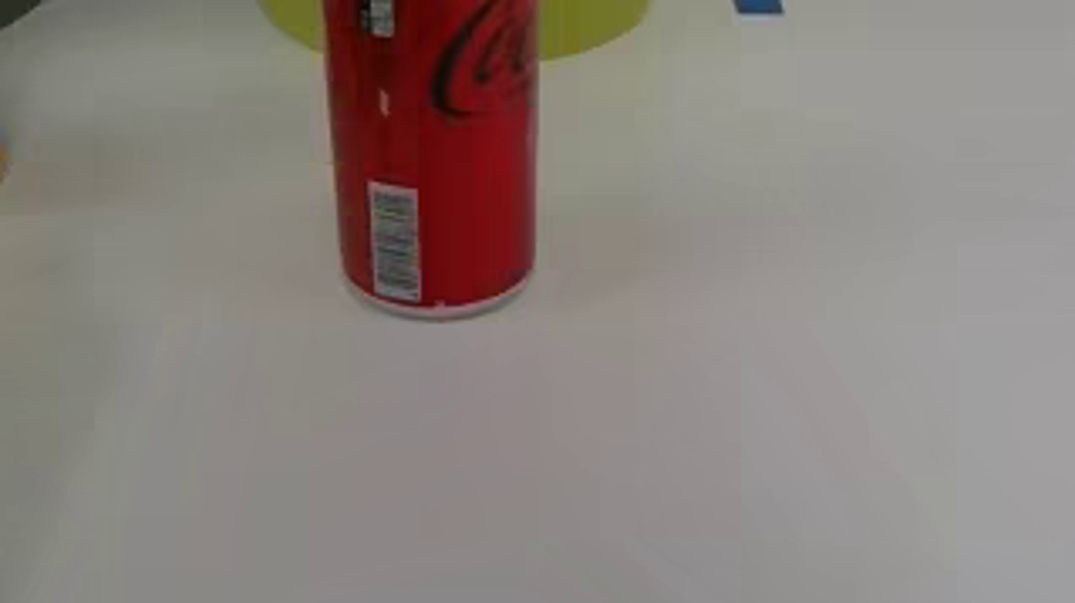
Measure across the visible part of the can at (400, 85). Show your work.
Actual size ≈ 4.9 cm
Edge pixels: (328, 85), (534, 85)
Size in the image = 534 − 328 = 206 px
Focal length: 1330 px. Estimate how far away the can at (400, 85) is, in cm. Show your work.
Distance from the camera = focal length × actual size ÷ size in the image = 1330 × 4.9 ÷ 206 = 31.6 cm
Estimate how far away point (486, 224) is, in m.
0.329
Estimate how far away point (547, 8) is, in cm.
47.2
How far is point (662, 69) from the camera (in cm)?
47.6
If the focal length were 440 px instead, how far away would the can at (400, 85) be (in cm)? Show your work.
Distance from the camera = focal length × actual size ÷ size in the image = 440 × 4.9 ÷ 206 = 10.5 cm
